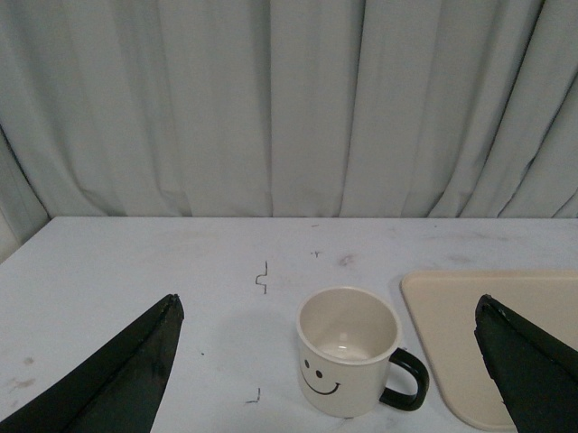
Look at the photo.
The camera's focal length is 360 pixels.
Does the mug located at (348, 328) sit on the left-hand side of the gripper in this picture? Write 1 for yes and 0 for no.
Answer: 0
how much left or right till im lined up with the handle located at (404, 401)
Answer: 0.098m right
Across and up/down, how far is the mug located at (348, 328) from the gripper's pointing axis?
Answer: 0.056m right / 0.226m down
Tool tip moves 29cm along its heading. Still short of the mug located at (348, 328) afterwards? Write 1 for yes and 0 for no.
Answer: 0
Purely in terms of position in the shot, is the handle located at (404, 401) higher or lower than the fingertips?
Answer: lower
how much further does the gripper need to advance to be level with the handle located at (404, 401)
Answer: 0.125m
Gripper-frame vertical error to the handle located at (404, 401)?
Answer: 0.239m down
